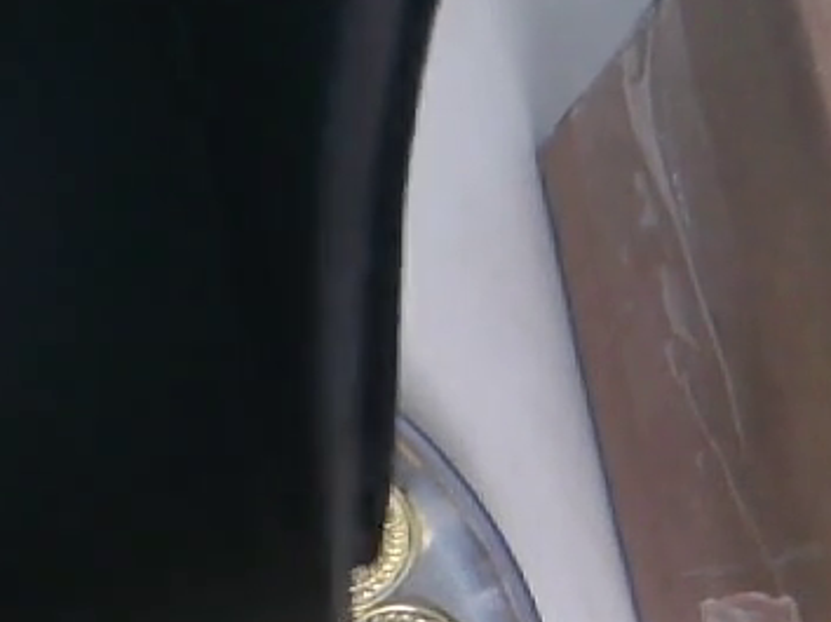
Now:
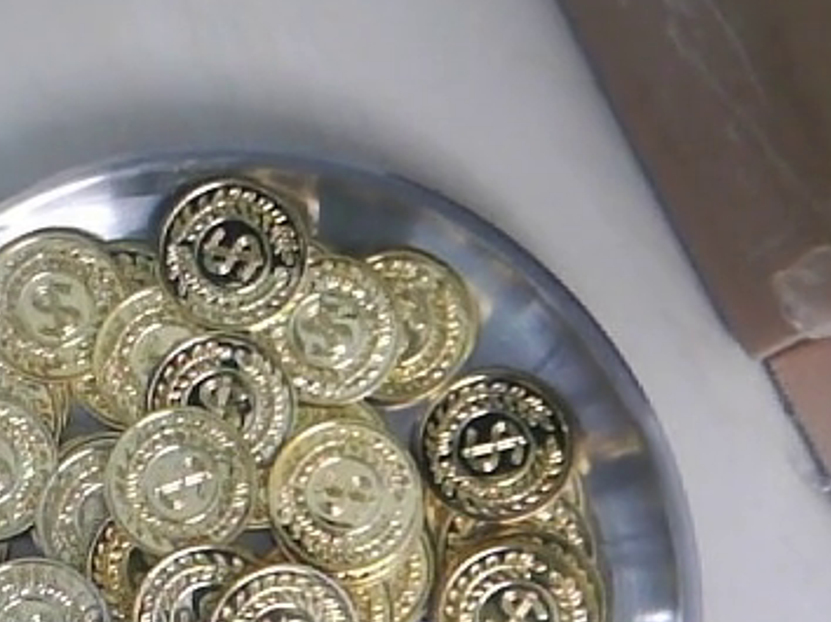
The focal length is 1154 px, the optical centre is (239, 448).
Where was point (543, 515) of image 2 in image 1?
out of view
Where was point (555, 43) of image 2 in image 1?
[551, 317]
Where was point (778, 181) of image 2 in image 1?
[733, 521]
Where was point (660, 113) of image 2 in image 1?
[635, 416]
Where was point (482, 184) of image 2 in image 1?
[454, 424]
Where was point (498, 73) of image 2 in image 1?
[494, 328]
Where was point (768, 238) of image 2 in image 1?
[708, 565]
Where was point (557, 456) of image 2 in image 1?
out of view
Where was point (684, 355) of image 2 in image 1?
out of view
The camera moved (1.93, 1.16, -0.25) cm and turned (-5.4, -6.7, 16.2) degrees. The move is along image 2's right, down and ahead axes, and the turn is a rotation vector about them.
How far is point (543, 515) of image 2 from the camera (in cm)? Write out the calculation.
Same point in image 1: out of view, so can't triangulate
Depth by eye ≈ 25.4 cm
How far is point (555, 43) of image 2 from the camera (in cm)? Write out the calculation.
Same point in image 1: (551, 317)
Lens distortion: small
Corrected for the turn = (551, 317) rotated by (5.4, 6.7, -16.2) degrees = (639, 93)
Disparity in x = 639 - 555 = 84 px
Pixels from centre = 639 - 239 = 400 px
Depth = (focal length * move right - pixels from centre * move ahead) / disparity = (1154 * 1.93 - 400 * (-0.25)) / 84 = (2227.22 - (-100)) / 84 = 2327.22 / 84 = 27.7 cm
